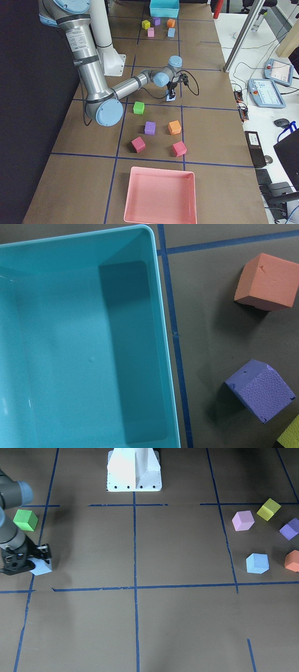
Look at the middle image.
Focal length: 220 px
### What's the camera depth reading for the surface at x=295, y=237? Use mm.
Roughly 351 millimetres

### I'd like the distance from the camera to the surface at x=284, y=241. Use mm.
Roughly 351 millimetres

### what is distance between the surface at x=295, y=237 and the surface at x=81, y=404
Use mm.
Roughly 447 millimetres

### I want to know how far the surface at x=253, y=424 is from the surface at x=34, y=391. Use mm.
Roughly 373 millimetres

